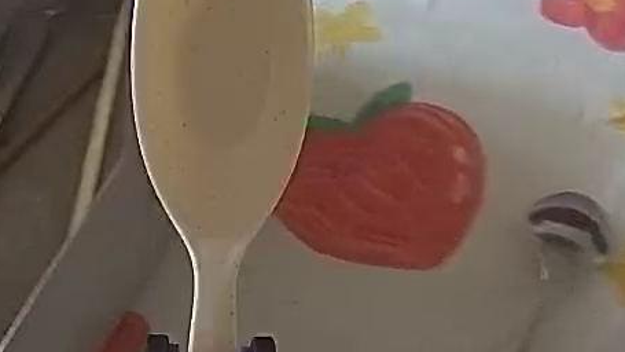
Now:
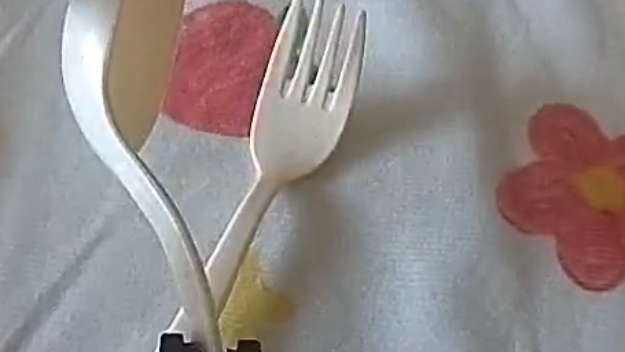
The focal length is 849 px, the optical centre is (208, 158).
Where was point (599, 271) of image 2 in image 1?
out of view
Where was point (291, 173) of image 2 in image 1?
out of view
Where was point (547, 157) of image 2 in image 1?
out of view
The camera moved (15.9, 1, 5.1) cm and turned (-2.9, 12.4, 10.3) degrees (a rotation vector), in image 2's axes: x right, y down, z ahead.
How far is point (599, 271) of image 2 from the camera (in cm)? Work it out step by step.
Match in image 1: out of view, so can't triangulate
Estimated depth ≈ 19.0 cm
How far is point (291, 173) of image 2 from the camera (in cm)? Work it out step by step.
Match in image 1: out of view, so can't triangulate
Estimated depth ≈ 21.0 cm
